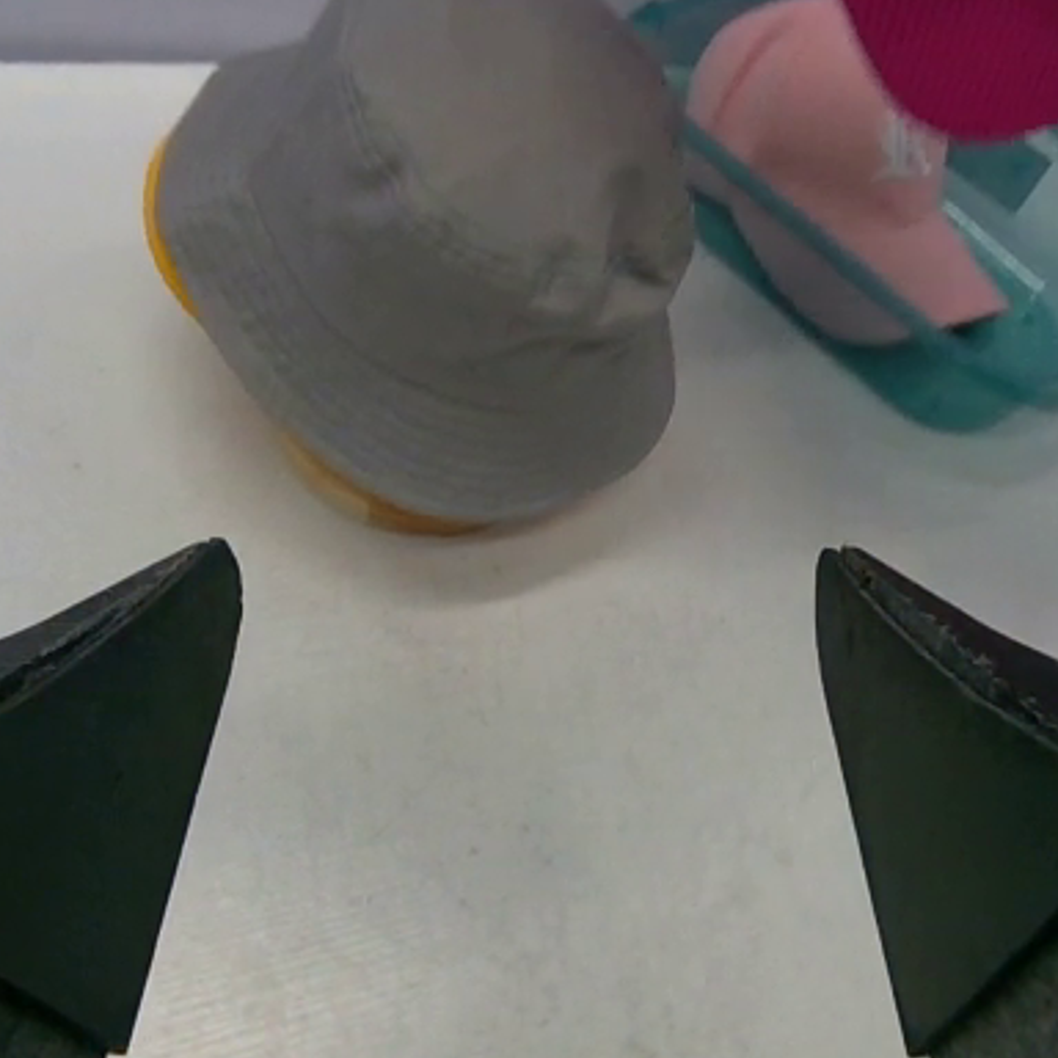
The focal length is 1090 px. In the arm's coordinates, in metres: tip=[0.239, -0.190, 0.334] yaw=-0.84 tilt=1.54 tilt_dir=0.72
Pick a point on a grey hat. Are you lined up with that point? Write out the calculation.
Grey hat: pixel (428, 227)
Going straight down, the gripper lands at: (343, 1001)
Gap right in the picture ≈ -0.015 m (measured in the arm's xy plane; from this camera angle, the point appears right of the landing spot)
Gap up in the picture ≈ 0.196 m
Picture right, in the arm's axes = (cos(yaw), sin(yaw)) = (cos(-0.84), sin(-0.84)) = (0.667, -0.745)
Picture up, in the arm's axes = (-sin(yaw), cos(yaw)) = (0.745, 0.667)
Move = gap right · picture right + gap up · picture up = -0.015 · (0.667, -0.745) + 0.196 · (0.745, 0.667) = (0.136, 0.142) m
Goal = tip + move = (0.239, -0.190) + (0.136, 0.142) = (0.375, -0.048) m
Distance to move = √(0.136² + 0.142²) = 0.197 m
Lined up (within 0.02 m)? 0.197 ≥ 0.02, so no
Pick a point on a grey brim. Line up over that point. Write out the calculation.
Grey brim: pixel (436, 455)
Going straight down, the gripper lands at: (343, 1001)
Gap right in the picture ≈ 0.004 m
Gap up in the picture ≈ 0.183 m
Picture right, in the arm's axes = (cos(yaw), sin(yaw)) = (cos(-0.84), sin(-0.84)) = (0.667, -0.745)
Picture up, in the arm's axes = (-sin(yaw), cos(yaw)) = (0.745, 0.667)
Move = gap right · picture right + gap up · picture up = 0.004 · (0.667, -0.745) + 0.183 · (0.745, 0.667) = (0.139, 0.119) m
Goal = tip + move = (0.239, -0.190) + (0.139, 0.119) = (0.378, -0.071) m
Distance to move = √(0.139² + 0.119²) = 0.183 m
Lined up already (within 0.02 m)? 0.183 ≥ 0.02, so no
